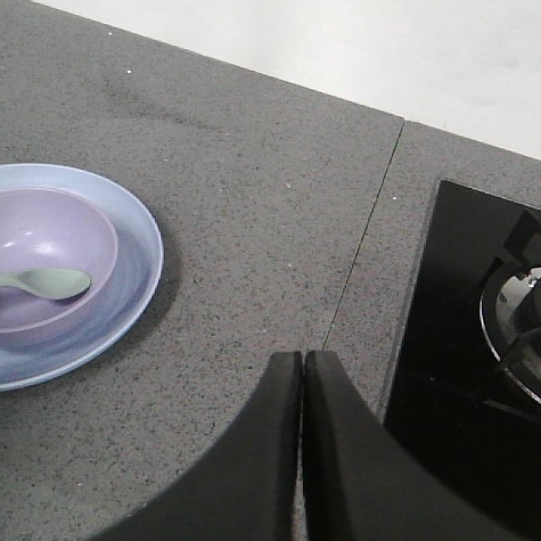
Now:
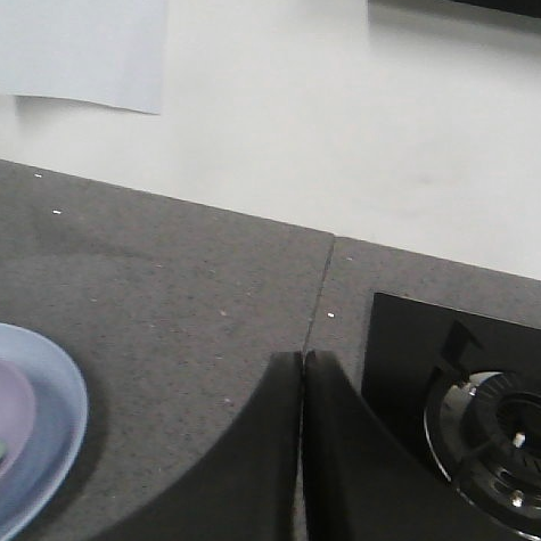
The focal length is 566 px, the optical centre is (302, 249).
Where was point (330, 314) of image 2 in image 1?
[394, 197]
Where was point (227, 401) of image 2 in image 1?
[290, 266]
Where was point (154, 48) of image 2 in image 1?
out of view
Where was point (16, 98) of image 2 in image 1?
out of view
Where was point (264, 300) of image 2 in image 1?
[330, 177]
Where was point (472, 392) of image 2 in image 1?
[531, 284]
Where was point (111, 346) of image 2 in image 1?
[182, 205]
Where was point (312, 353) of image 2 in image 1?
on the gripper
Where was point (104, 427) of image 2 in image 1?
[176, 276]
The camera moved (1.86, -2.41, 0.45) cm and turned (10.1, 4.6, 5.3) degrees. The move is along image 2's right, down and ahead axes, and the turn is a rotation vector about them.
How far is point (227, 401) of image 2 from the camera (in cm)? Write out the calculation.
Match in image 1: (290, 266)
Lens distortion: small
With the camera's turn undone = (290, 266) rotated by (-10.1, -4.6, -5.3) degrees = (250, 371)
Parallax in y = 371 - 401 = -30 px
Pixels from centre = 371 - 249 = 122 px
Depth = (focal length * move down - pixels from centre * move ahead) / parallax = (566 * (-2.41) - 122 * 0.45) / (-30) = (-1364.06 - 54.9) / (-30) = -1418.96 / (-30) = 47.3 cm
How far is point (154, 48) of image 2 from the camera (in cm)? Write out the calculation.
Match in image 1: out of view, so can't triangulate
Estimated depth ≈ 61.7 cm
